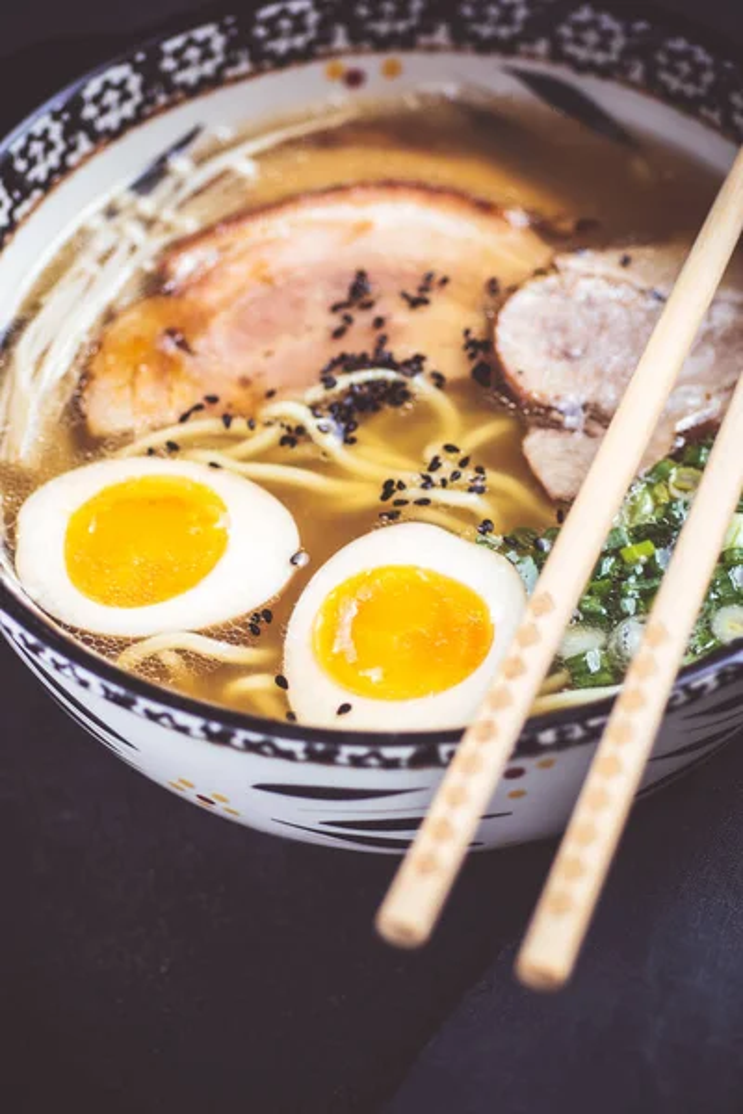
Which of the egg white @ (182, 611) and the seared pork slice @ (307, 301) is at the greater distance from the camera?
Probably the seared pork slice.
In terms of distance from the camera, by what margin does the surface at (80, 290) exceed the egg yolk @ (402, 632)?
Approximately 82 mm.
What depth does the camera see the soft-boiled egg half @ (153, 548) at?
It's roughly 349 mm from the lens.
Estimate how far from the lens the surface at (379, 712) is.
318 mm from the camera.
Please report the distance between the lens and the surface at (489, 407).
388 mm or so.
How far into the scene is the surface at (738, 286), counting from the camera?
I'd estimate 398 mm.
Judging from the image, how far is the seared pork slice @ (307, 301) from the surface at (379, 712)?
Looks like 127 mm.
